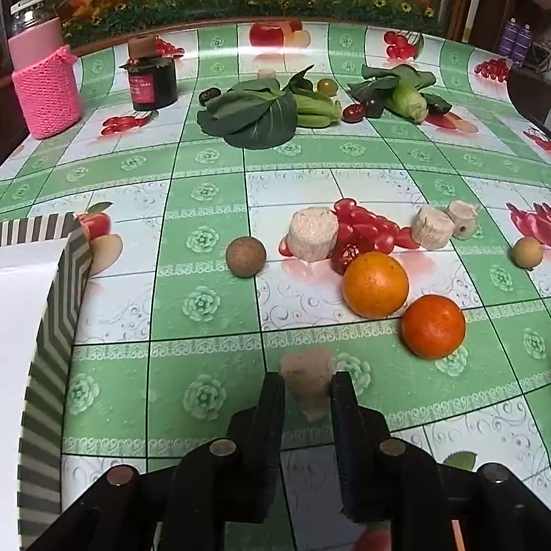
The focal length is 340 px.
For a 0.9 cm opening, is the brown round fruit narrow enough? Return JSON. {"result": false}
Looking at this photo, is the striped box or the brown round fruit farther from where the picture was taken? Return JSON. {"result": "brown round fruit"}
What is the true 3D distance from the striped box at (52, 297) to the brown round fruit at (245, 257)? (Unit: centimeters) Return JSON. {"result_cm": 10.2}
